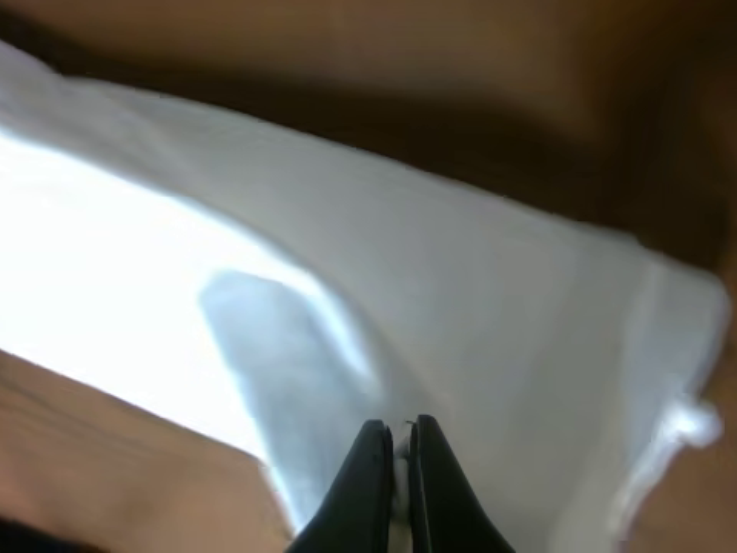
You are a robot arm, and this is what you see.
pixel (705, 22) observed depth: 13 cm
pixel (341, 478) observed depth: 7 cm
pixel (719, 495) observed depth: 19 cm
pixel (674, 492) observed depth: 19 cm
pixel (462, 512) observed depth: 6 cm
